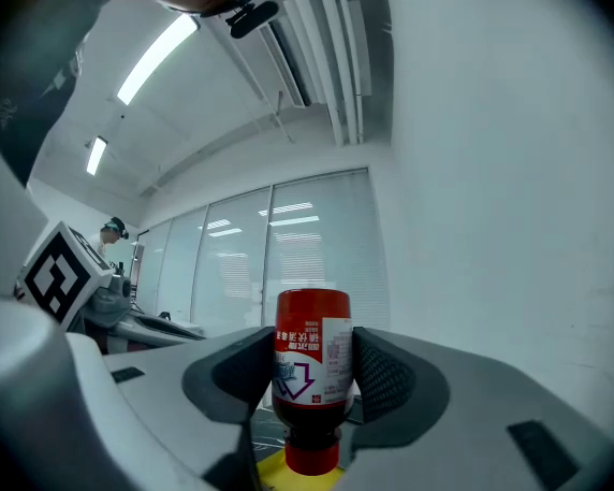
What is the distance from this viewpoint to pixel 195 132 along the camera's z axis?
2.035 meters

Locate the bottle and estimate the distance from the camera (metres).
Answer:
(311,367), 0.065 metres

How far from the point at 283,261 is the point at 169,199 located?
125.23 inches

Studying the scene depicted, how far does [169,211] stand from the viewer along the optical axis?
263.8cm

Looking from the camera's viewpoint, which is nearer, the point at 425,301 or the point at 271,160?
the point at 425,301

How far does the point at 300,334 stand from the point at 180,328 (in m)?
0.160

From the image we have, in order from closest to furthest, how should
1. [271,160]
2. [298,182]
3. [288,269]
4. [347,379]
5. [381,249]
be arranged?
[347,379] → [381,249] → [288,269] → [298,182] → [271,160]

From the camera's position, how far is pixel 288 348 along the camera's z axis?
0.070 m

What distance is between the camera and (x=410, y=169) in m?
1.040

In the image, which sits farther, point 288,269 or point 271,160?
point 271,160

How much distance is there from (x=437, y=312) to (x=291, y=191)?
1.654 m

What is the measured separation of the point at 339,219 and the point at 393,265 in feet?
1.996

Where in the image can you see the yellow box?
[296,489]

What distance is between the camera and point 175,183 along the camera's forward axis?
2.892 m

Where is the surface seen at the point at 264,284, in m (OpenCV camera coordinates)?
(-0.405, 0.366, 1.498)

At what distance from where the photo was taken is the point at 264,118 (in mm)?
2013

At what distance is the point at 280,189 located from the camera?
1.766m

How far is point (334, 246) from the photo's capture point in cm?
137.6

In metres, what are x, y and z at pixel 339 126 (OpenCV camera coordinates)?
(0.321, -1.226, 1.431)
